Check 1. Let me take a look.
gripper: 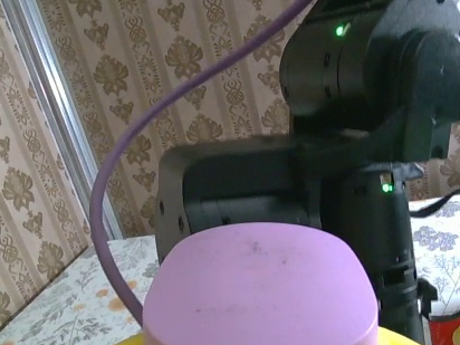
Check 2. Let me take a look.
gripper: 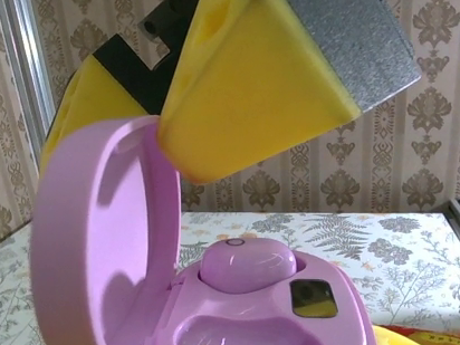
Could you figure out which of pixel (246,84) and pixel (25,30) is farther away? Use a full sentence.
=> As for pixel (246,84) and pixel (25,30), the farther away is pixel (25,30).
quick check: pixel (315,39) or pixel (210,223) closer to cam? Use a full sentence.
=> Looking at pixel (315,39) and pixel (210,223), what sits nearer the lens is pixel (315,39).
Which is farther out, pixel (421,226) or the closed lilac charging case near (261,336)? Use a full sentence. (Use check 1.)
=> Checking pixel (421,226) against the closed lilac charging case near (261,336), the farther from the camera turns out to be pixel (421,226).
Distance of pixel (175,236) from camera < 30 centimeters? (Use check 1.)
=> yep
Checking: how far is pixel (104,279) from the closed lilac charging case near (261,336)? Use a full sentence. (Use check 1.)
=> Taking depth into account, pixel (104,279) and the closed lilac charging case near (261,336) are 68.1 centimeters apart.
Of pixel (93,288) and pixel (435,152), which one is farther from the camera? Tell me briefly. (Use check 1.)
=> For pixel (435,152) versus pixel (93,288), the deeper object is pixel (93,288).
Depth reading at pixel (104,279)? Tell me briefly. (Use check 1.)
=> The camera sees pixel (104,279) at a depth of 69.2 centimeters.
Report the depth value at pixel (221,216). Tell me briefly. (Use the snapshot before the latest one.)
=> The camera is separated from pixel (221,216) by 16.9 centimeters.
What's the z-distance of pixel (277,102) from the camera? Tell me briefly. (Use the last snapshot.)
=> The depth of pixel (277,102) is 8.8 centimeters.
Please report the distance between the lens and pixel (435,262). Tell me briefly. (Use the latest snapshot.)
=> The camera depth at pixel (435,262) is 54.3 centimeters.
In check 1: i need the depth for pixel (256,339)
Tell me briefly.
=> The depth of pixel (256,339) is 5.9 centimeters.
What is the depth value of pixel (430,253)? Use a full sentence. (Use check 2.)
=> Seen from the camera, pixel (430,253) lies at a depth of 56.6 centimeters.
